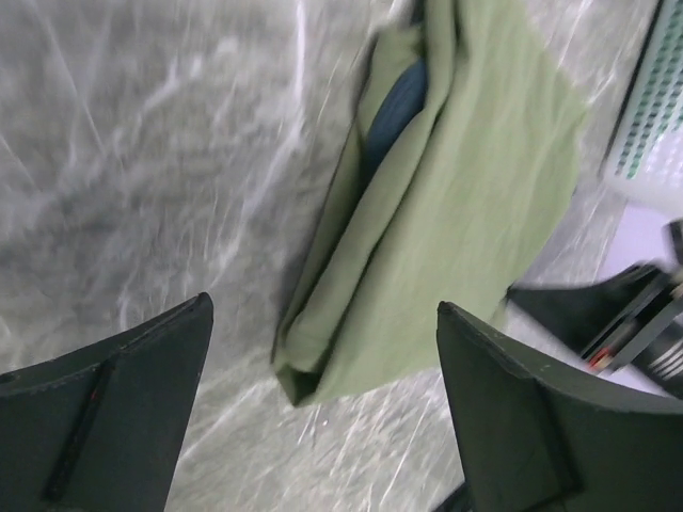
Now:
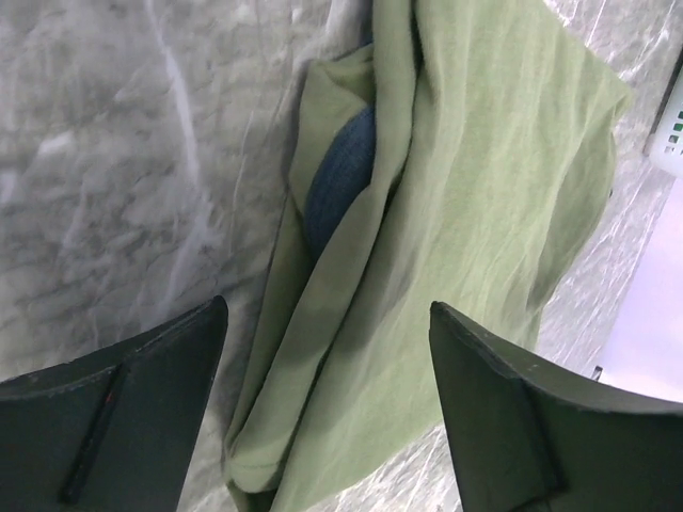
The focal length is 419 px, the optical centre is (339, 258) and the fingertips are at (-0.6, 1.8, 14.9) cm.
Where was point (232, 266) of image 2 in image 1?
[308, 173]
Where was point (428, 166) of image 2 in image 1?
[461, 106]
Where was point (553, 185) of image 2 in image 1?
[534, 164]
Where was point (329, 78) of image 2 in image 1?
[395, 37]
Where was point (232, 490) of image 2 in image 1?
[280, 377]
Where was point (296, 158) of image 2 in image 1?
[367, 93]
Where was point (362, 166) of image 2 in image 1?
[416, 99]
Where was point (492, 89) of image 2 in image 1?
[498, 70]
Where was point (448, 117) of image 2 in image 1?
[474, 76]
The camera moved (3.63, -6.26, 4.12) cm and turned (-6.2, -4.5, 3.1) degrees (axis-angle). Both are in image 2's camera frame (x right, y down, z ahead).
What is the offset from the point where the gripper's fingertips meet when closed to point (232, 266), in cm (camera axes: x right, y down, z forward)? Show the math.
Same point in image 1: (308, 173)
Lens distortion: small
Corrected for the turn = (308, 173) rotated by (6.2, 4.5, -3.1) degrees = (335, 126)
Disparity in y = 126 − 266 = -140 px
Pixels from centre = 126 − 258 = -132 px
Depth = (focal length × move down − pixels from centre × move ahead) ÷ disparity = (419 × (-6.26) − (-132) × 4.12) ÷ (-140) = (-2622.94 − (-543.84)) ÷ (-140) = -2079.1 ÷ (-140) = 14.9 cm
Right of the camera = (x − centre x) × depth ÷ focal length = (232 − 339) × 14.9 ÷ 419 = -3.8 cm
Down from the camera = (y − centre y) × depth ÷ focal length = (266 − 258) × 14.9 ÷ 419 = 0.3 cm
Offset = (right, down, depth) − fingertips = (-3.8, 0.3, 14.9) − (-0.6, 1.8, 14.9) = (-3.2, -1.5, 0.0) cm
Between the fingers? maybe
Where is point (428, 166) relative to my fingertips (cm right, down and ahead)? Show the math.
Same point in image 1: (461, 106)
Lens distortion: small
Corrected for the turn = (461, 106) rotated by (6.2, 4.5, -3.1) degrees = (494, 39)
Disparity in y = 39 − 166 = -127 px
Pixels from centre = 39 − 258 = -219 px
Depth = (focal length × move down − pixels from centre × move ahead) ÷ disparity = (419 × (-6.26) − (-219) × 4.12) ÷ (-127) = (-2622.94 − (-902.28)) ÷ (-127) = -1720.66 ÷ (-127) = 13.5 cm
Right of the camera = (x − centre x) × depth ÷ focal length = (428 − 339) × 13.5 ÷ 419 = 2.9 cm
Down from the camera = (y − centre y) × depth ÷ focal length = (166 − 258) × 13.5 ÷ 419 = -3.0 cm
Offset = (right, down, depth) − fingertips = (2.9, -3.0, 13.5) − (-0.6, 1.8, 14.9) = (3.5, -4.8, -1.4) cm
Between the fingers? no
